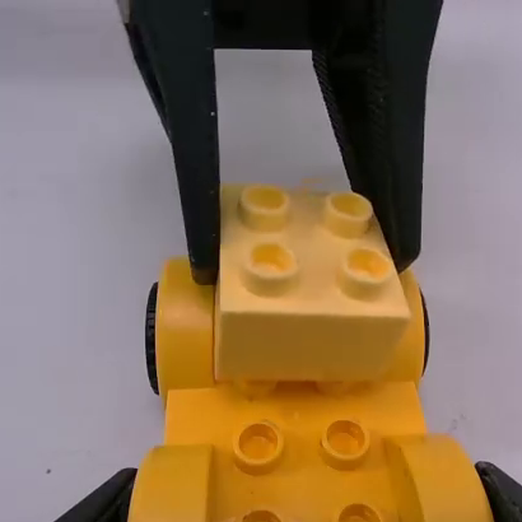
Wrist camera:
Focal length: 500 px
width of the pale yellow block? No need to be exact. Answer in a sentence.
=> I'd estimate 0.03 m.
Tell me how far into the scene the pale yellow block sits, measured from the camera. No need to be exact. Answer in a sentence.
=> It's about 0.08 m away.
